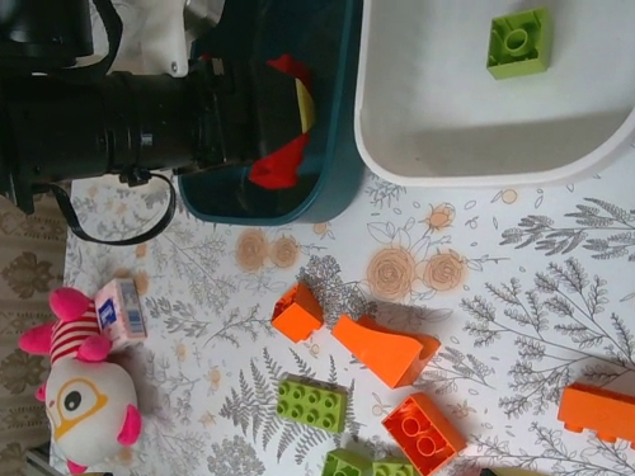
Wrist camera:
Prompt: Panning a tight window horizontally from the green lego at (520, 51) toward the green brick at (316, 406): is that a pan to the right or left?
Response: left

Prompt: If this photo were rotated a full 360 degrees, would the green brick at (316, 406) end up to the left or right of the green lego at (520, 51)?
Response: left

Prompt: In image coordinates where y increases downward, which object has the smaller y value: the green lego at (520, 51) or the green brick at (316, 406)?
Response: the green lego

